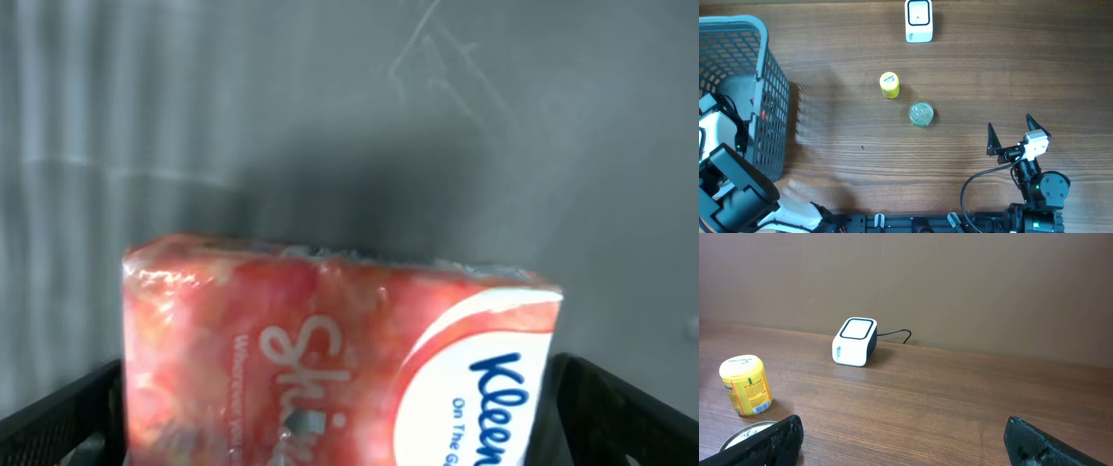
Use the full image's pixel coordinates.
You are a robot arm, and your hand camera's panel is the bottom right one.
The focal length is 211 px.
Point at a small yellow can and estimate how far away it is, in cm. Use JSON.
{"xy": [744, 385], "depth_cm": 32.9}
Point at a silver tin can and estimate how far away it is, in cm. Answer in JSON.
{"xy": [743, 433], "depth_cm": 28.1}
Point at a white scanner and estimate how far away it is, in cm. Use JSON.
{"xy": [855, 342], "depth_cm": 50.6}
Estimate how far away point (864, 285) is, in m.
0.623
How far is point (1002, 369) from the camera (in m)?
0.536
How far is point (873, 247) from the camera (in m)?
0.573
